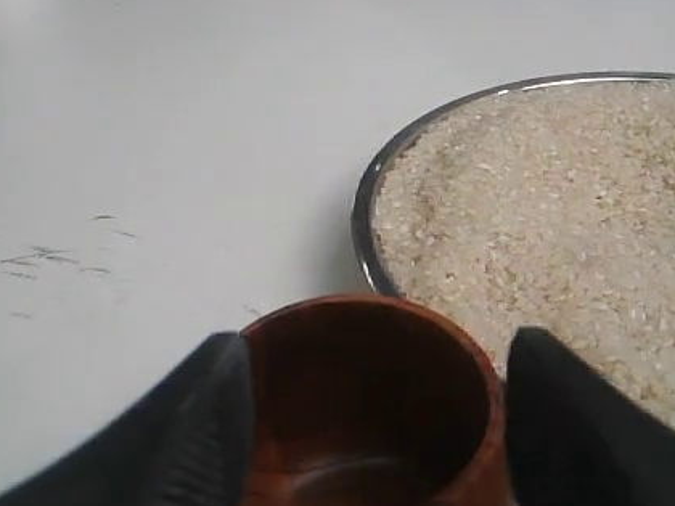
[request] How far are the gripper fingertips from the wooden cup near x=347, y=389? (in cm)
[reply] about 9.0 centimetres
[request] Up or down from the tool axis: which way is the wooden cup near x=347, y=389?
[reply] down
